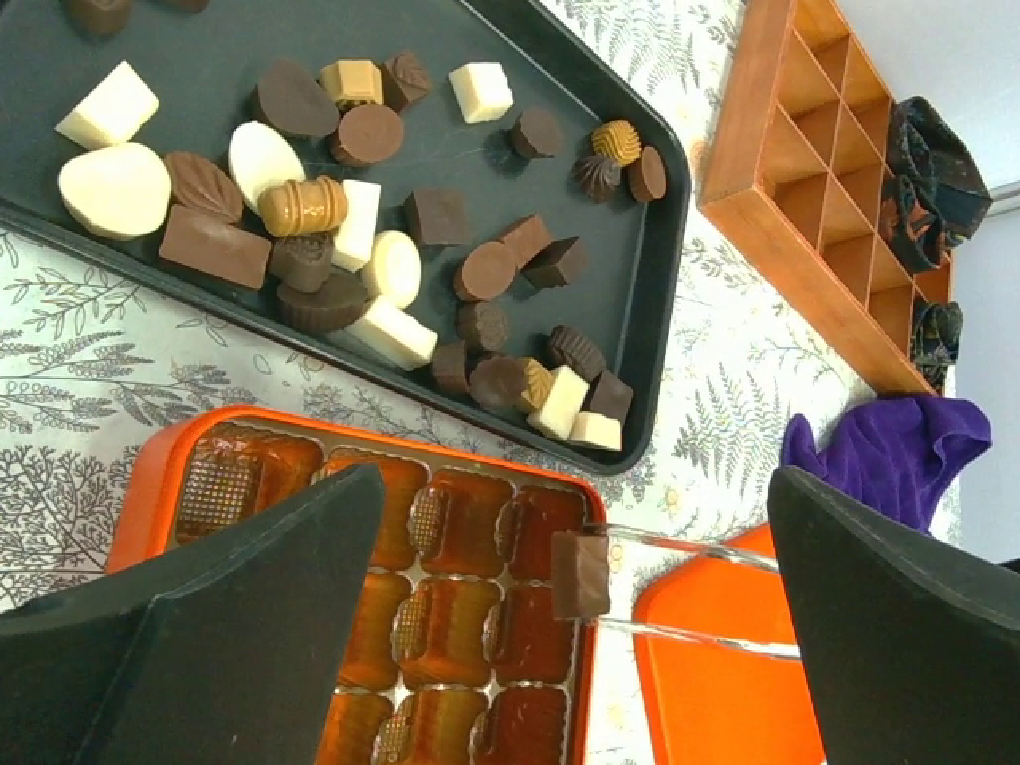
Query: In a selfie-style mirrored version of this photo, is the black tray at (2, 62) on the left side?
Result: no
Query: Is the strip of image to the left of the fern-printed table covering at (58, 359) wider than the strip to its right?
Result: no
